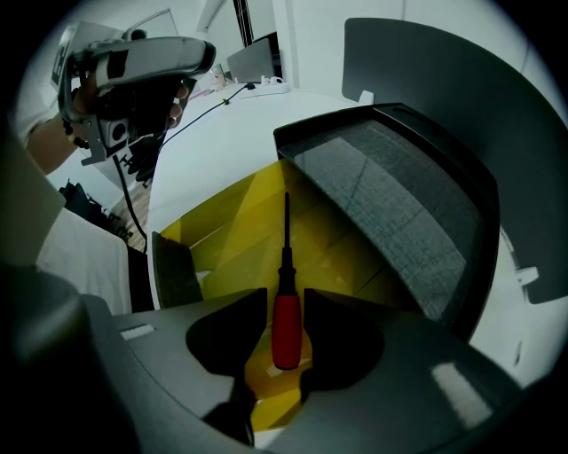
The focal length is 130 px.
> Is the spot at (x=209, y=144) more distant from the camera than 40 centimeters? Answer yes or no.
No.
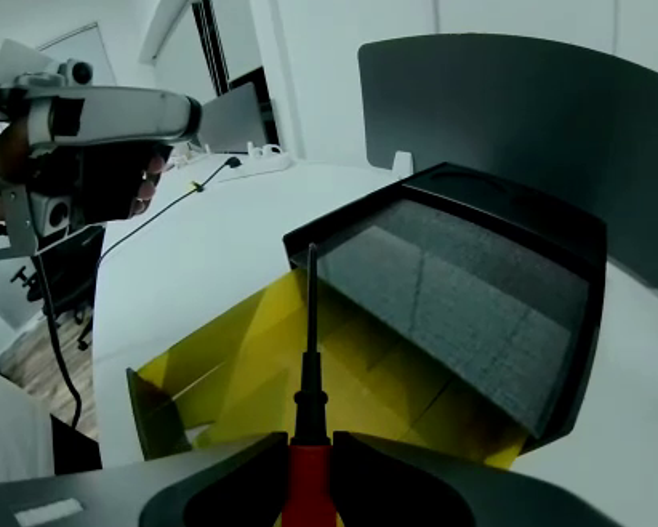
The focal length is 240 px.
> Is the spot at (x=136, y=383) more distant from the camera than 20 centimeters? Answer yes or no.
No.
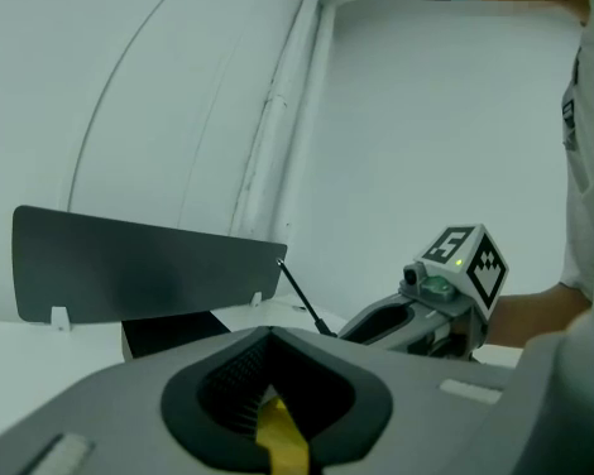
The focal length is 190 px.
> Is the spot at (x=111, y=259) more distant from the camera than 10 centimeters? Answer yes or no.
Yes.
